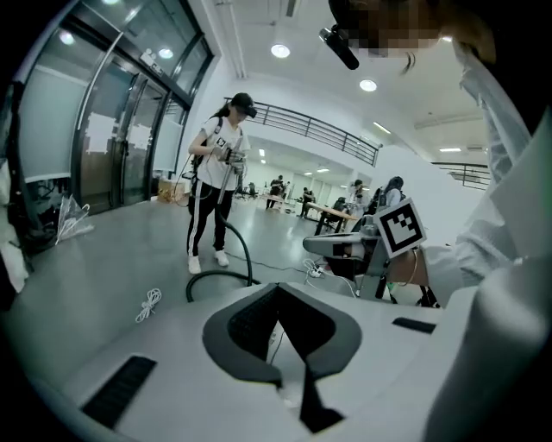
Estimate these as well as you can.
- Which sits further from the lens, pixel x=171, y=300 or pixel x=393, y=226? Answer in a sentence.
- Between pixel x=171, y=300 and pixel x=393, y=226, the one that lies farther from the camera is pixel x=171, y=300.
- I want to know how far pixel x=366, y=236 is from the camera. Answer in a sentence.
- Pixel x=366, y=236 lies at roughly 17.3 centimetres from the camera.
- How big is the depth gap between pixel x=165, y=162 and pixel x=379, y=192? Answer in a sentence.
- From the camera, pixel x=165, y=162 is more distant than pixel x=379, y=192 by 100.0 centimetres.
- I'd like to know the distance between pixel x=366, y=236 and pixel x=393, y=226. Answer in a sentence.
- The segment joining pixel x=366, y=236 and pixel x=393, y=226 has a length of 4.4 centimetres.
